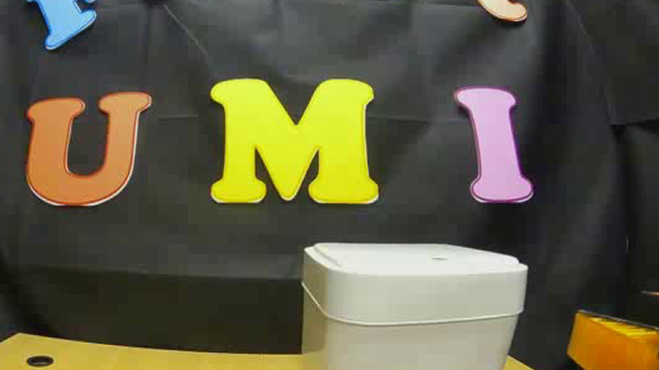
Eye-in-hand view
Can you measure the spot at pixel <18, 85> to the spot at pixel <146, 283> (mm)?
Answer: 594
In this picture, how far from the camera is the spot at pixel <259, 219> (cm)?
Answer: 74.7
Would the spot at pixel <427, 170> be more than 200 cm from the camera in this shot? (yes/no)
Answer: No.
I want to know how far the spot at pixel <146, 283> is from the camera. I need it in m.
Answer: 0.669
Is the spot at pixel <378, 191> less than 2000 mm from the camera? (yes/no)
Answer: Yes.
